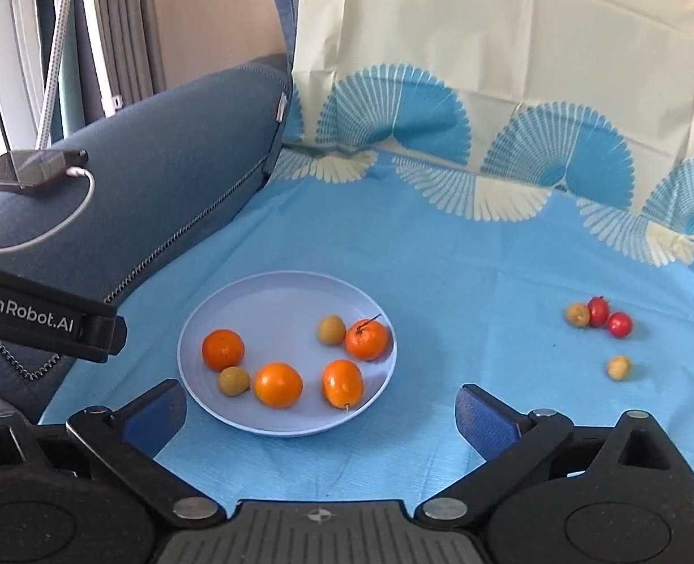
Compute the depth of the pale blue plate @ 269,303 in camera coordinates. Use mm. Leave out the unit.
435

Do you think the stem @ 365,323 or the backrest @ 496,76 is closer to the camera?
stem

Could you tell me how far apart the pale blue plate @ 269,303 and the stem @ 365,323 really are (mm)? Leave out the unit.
108

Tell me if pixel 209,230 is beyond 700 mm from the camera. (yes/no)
no

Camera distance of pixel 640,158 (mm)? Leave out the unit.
567

